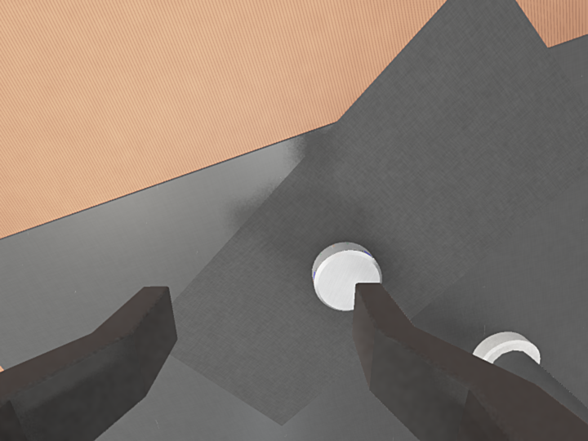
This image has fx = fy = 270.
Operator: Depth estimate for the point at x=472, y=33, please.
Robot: 0.284 meters
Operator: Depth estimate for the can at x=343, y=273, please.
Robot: 0.325 meters
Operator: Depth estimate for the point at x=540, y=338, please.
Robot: 0.405 meters
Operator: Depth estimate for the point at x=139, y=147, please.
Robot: 0.910 meters
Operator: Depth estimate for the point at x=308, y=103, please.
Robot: 0.883 meters
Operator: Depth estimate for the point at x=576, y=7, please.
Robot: 0.823 meters
